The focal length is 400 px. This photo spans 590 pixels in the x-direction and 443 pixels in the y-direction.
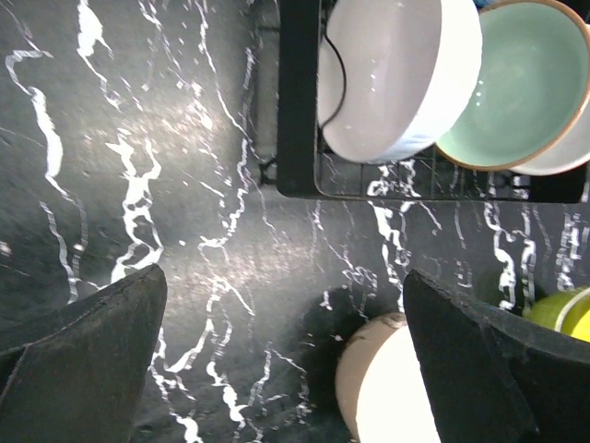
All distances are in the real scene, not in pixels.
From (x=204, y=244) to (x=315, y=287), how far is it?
97 millimetres

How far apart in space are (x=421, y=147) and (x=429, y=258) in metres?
0.169

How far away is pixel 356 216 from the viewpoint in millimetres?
328

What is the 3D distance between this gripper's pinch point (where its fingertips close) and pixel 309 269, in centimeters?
16.3

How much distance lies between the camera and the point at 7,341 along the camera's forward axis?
0.077m

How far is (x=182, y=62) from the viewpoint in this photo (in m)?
0.256

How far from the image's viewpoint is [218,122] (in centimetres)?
27.0

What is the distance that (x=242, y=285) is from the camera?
28.5 cm

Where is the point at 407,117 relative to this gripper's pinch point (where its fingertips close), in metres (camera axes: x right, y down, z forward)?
(0.063, -0.074, 0.061)

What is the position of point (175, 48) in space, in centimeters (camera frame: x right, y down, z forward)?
(-7.6, -11.1, 25.4)

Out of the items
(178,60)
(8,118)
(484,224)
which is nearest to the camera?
(8,118)

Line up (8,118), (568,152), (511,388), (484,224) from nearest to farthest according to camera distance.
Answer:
(511,388) → (8,118) → (568,152) → (484,224)

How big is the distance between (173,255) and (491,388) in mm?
215

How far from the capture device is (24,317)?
0.736 ft

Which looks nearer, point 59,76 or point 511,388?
point 511,388

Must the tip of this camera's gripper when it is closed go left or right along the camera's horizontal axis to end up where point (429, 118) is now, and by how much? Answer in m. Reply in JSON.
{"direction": "right", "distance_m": 0.074}

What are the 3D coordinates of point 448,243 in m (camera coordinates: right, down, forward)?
(0.145, 0.021, 0.379)

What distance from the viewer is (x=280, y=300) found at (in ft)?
0.984

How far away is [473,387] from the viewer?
0.306ft

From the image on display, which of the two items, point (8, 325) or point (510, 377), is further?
point (8, 325)

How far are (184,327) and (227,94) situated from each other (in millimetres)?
160

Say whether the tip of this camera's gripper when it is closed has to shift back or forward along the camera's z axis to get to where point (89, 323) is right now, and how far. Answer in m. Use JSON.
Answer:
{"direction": "back", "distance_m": 0.058}

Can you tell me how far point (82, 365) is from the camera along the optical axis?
0.088 metres

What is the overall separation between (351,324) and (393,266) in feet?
0.205

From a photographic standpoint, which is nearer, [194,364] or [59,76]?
[59,76]

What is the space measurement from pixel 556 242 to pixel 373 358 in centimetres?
32.6

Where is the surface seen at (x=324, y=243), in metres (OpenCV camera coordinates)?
(0.024, 0.017, 0.315)
